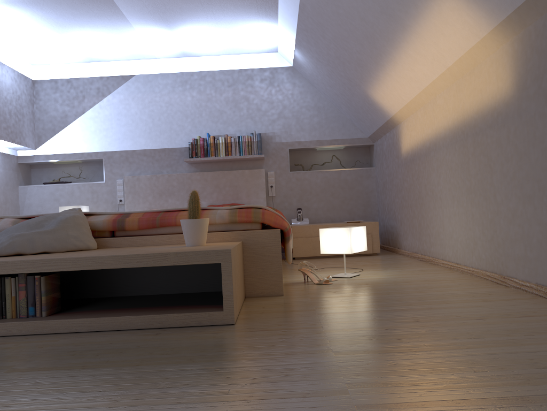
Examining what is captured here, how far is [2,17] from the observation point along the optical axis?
14.2ft

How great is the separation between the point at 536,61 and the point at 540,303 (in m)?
1.07

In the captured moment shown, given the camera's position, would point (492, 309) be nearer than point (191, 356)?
No

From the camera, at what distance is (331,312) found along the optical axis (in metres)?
2.05

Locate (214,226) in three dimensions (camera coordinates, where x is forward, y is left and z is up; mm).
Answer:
(2696, 336, -117)

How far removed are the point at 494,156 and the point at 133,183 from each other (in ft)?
13.4

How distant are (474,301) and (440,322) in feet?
1.50

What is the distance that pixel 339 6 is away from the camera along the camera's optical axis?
346 cm

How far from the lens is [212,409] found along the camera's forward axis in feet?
3.52

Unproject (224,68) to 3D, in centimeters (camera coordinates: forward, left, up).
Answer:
(564, 59, 163)

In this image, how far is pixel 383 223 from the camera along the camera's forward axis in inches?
210

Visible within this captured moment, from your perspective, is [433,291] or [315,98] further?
[315,98]

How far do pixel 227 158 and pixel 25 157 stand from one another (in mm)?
2442

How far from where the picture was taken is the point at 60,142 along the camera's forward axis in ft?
18.5

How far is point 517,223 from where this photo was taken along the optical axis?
2373 millimetres

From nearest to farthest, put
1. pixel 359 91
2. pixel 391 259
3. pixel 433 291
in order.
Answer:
pixel 433 291 < pixel 391 259 < pixel 359 91

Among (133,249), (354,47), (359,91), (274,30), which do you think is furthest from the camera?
(274,30)

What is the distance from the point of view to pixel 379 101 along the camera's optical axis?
4.40m

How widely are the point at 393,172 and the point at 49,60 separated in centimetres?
411

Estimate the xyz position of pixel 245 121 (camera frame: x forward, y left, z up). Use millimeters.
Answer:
(5627, 327, 993)

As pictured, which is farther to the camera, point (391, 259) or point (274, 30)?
point (274, 30)

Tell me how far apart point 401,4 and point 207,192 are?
128 inches

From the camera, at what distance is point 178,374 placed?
1.33 metres
